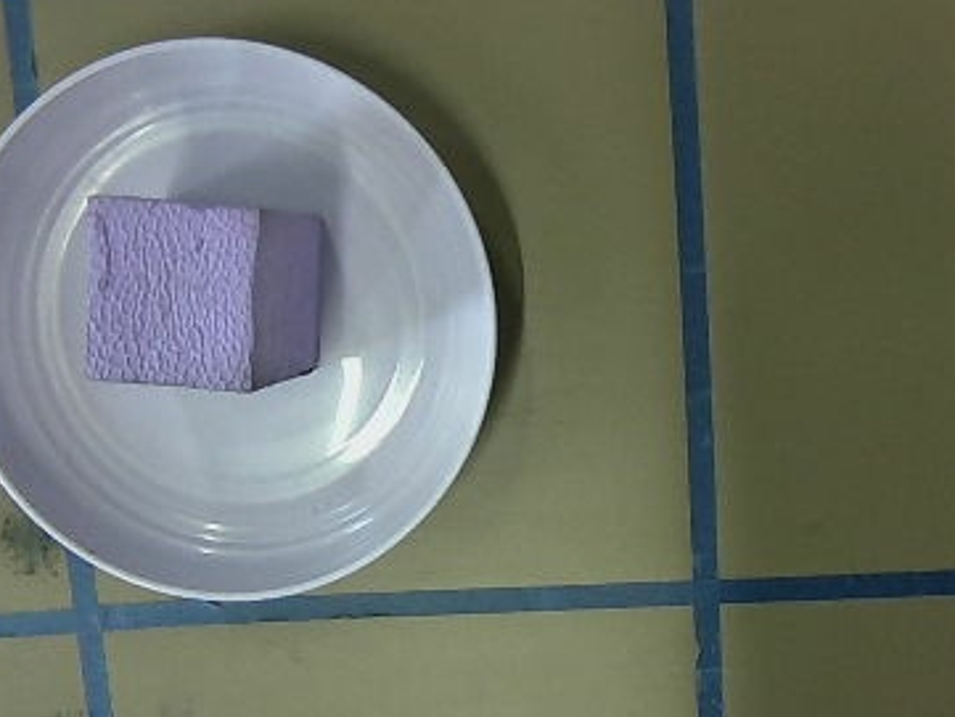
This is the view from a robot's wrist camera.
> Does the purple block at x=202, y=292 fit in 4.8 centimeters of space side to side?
No.
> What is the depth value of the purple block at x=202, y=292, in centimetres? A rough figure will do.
39 centimeters.
